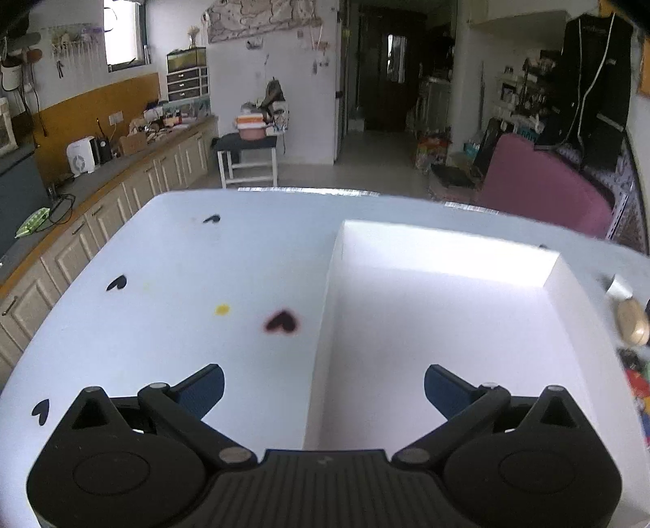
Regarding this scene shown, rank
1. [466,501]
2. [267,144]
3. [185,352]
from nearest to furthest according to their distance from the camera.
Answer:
1. [466,501]
2. [185,352]
3. [267,144]

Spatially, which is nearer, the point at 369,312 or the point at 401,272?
the point at 369,312

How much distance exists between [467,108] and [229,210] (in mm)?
2484

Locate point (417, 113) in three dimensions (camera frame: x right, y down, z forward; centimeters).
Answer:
(119.9, -238.4, 330.0)

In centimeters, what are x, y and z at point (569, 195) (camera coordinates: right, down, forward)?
(76.3, -31.5, 67.7)

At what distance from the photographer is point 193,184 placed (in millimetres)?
2135

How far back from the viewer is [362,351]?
0.817ft

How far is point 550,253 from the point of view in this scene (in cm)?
28.2

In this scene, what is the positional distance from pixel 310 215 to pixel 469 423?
37.4cm

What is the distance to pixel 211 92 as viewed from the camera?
211.2 centimetres

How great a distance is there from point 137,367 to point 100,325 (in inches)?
3.40

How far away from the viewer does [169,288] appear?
0.988ft

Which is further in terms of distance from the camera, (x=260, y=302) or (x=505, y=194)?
(x=505, y=194)

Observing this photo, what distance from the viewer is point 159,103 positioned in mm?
2017

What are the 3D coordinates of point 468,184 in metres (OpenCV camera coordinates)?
(0.995, -0.778, 1.839)

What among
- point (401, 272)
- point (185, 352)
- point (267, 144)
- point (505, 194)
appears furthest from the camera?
point (267, 144)

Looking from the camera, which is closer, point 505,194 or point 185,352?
point 185,352

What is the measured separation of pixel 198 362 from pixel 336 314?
0.429ft

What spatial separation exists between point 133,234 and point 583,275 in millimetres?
687

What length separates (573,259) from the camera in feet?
1.194

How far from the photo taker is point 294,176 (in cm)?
236.5

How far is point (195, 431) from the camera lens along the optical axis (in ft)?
0.218

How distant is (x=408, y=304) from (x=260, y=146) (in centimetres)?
186.5
